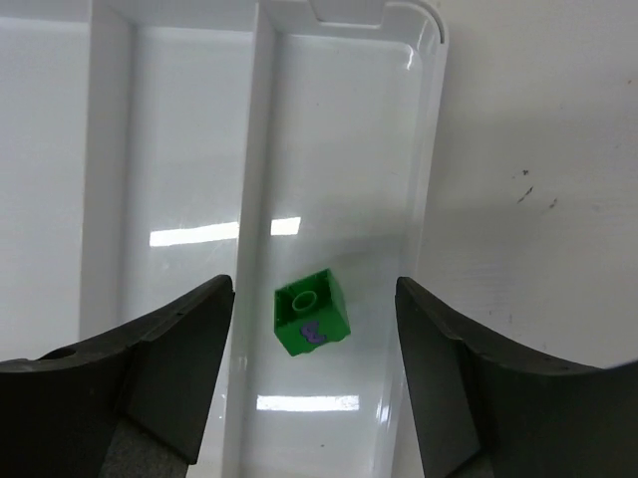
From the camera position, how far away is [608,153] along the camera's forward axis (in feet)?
0.637

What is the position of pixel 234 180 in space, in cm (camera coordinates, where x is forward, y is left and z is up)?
(21.1, 5.0, 3.0)

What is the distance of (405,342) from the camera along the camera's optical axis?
12.2 centimetres

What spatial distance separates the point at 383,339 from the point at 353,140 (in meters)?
0.107

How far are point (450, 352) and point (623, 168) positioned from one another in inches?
7.02

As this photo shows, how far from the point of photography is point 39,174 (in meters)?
0.223

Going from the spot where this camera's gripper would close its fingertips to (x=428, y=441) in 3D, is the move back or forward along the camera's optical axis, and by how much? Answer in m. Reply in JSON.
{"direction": "back", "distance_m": 0.055}

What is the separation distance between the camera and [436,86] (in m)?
0.184

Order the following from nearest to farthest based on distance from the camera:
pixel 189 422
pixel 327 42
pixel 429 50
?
pixel 189 422 → pixel 429 50 → pixel 327 42

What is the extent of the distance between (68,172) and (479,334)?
0.765 ft

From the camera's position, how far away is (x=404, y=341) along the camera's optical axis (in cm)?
12.4

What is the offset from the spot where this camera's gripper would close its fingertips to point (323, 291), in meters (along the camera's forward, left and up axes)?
(0.031, -0.004, -0.006)

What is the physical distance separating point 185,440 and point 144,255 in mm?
146

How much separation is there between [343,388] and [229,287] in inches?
4.28

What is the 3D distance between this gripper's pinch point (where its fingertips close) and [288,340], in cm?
3.7

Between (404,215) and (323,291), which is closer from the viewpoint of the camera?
(323,291)

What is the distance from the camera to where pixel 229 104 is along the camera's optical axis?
20.7cm

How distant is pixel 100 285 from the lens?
0.699 ft

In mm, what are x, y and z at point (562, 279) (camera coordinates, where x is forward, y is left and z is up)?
(202, -122, -23)

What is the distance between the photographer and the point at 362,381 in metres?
0.214

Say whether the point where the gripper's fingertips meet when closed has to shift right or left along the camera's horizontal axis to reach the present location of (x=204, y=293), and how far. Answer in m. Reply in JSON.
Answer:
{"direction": "left", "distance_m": 0.032}

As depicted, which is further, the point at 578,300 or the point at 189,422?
the point at 578,300

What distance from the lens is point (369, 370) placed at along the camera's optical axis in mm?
214

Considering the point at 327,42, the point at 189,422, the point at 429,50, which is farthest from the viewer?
the point at 327,42

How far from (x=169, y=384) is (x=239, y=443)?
16.1 centimetres

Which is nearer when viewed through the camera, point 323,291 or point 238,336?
point 323,291

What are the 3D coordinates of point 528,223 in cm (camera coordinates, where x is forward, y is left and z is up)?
(20.1, -10.4, 0.6)
